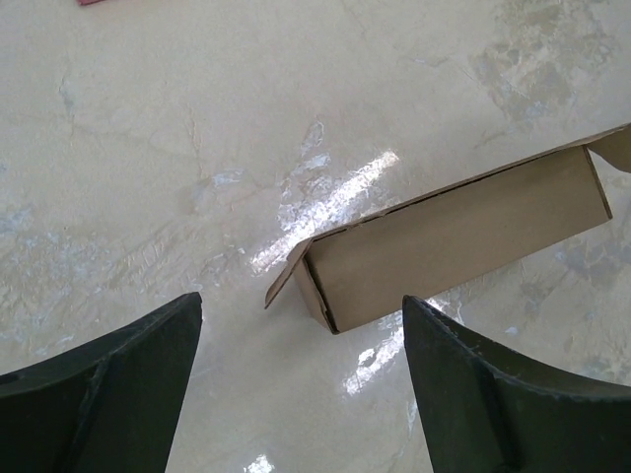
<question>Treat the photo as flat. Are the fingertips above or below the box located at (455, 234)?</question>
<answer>below</answer>
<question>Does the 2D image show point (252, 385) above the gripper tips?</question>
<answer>no</answer>
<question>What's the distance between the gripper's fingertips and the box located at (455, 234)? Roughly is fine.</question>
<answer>10 cm</answer>
